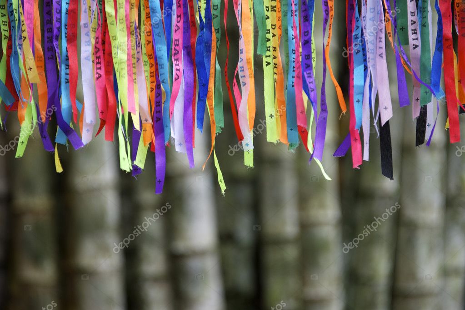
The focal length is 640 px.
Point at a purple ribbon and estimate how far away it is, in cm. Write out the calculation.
Pixel: (159, 135)
Edge pixels: (154, 41), (161, 192)
Apparent span = sqrt((161 - 154)**2 + (192 - 41)**2) = 151 px
True span ~ 14.0 cm
Distance = focal length * true span / apparent span = 640 * 14.0 / 151 = 59.3 cm
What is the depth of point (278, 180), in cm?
66.0
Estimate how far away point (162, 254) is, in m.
0.663
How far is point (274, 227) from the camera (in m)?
0.664
